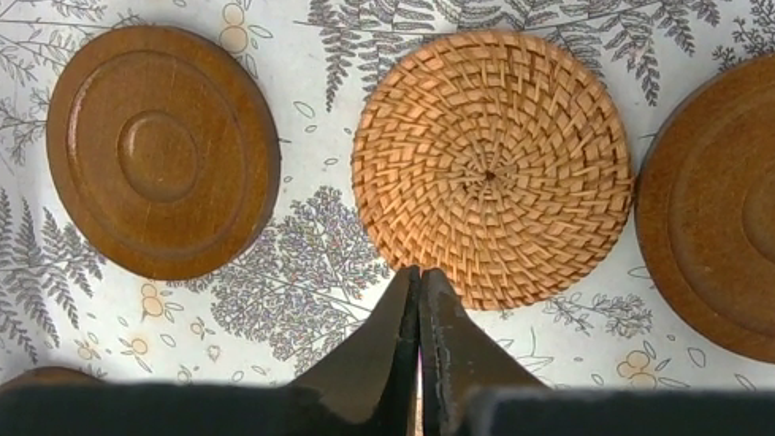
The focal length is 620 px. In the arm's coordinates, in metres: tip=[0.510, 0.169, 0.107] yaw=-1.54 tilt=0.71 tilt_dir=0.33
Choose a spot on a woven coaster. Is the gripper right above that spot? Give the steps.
Woven coaster: pixel (493, 179)
Spot straight below the gripper: (482, 207)
Error right in the picture ~ 0.004 m
Error up in the picture ~ 0.011 m
Picture right, in the arm's axes = (cos(yaw), sin(yaw)) = (cos(-1.54), sin(-1.54)) = (0.031, -1.000)
Picture up, in the arm's axes = (-sin(yaw), cos(yaw)) = (1.000, 0.031)
Move = error right * picture right + error up * picture up = 0.004 * (0.031, -1.000) + 0.011 * (1.000, 0.031) = (0.011, -0.004) m
New position = tip + move = (0.510, 0.169) + (0.011, -0.004) = (0.521, 0.165) m
Distance to move = sqrt(0.011**2 + (-0.004)**2) = 0.012 m
Lined up (within 0.02 m)? 0.012 < 0.02, so yes
